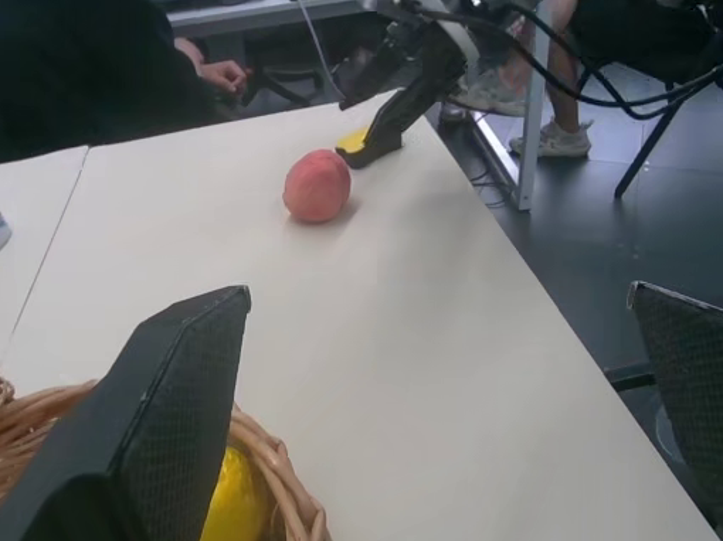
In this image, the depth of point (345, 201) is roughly 53.8 cm.
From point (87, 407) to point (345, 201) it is 48.0 cm.
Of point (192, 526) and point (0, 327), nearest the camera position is point (192, 526).
